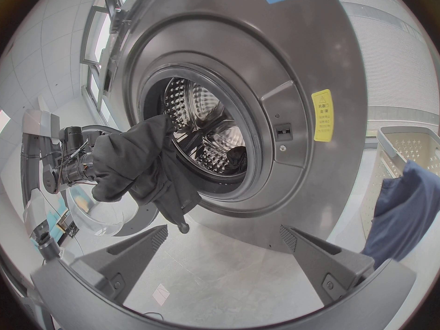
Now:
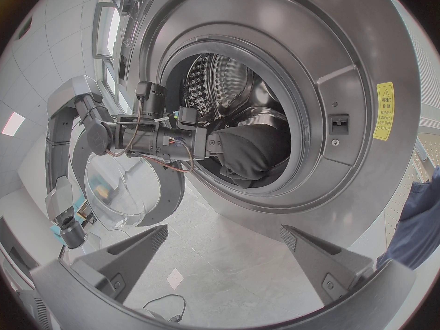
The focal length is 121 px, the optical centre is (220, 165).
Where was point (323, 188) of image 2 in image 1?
[282, 190]
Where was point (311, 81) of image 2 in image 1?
[256, 98]
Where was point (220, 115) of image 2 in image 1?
[197, 127]
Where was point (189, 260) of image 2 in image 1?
[171, 270]
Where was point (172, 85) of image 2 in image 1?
[150, 100]
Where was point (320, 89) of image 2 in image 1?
[264, 104]
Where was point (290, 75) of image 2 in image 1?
[239, 95]
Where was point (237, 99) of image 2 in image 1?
[212, 113]
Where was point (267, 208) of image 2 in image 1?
[239, 212]
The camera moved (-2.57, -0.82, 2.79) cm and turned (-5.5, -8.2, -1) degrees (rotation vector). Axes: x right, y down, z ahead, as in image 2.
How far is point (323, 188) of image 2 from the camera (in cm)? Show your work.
In image 1: (282, 190)
Lens distortion: too large to triangulate
Estimated depth ≈ 14.3 cm
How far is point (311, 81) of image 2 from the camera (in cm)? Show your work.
In image 1: (256, 98)
Lens distortion: too large to triangulate
Estimated depth ≈ 8.2 cm
